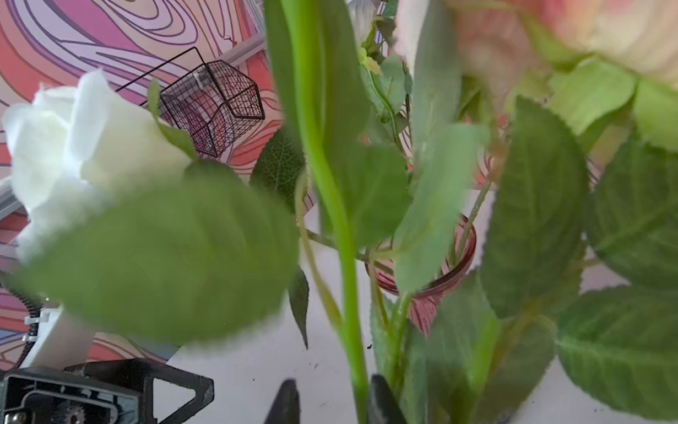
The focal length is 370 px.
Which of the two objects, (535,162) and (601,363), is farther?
(601,363)

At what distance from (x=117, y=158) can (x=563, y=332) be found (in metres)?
0.130

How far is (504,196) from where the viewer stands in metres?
0.082

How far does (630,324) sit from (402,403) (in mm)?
67

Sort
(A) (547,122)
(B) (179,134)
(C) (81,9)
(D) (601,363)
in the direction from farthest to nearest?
(C) (81,9)
(B) (179,134)
(D) (601,363)
(A) (547,122)

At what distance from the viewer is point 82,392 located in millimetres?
220

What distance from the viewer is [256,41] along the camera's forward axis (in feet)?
2.649

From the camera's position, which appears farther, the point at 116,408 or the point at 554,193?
the point at 116,408

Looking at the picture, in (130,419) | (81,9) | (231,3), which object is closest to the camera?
(130,419)

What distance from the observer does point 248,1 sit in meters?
0.790

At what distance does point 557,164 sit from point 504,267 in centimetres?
2.5

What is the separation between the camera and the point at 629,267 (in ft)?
0.313

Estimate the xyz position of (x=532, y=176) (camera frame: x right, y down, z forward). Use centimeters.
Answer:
(4.2, -0.8, 8.3)

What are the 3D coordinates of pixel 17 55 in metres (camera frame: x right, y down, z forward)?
(-0.506, -0.232, 0.550)

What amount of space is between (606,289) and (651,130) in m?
0.039

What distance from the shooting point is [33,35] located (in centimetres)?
55.9

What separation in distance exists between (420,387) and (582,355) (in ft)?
0.148

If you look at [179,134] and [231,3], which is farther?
[231,3]

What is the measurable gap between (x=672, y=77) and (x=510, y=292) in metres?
0.053

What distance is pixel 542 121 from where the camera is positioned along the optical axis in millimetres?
79

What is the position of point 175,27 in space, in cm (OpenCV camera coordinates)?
(-32.5, -34.4, 70.1)

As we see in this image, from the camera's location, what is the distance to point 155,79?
0.688m

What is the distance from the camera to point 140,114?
0.114 meters
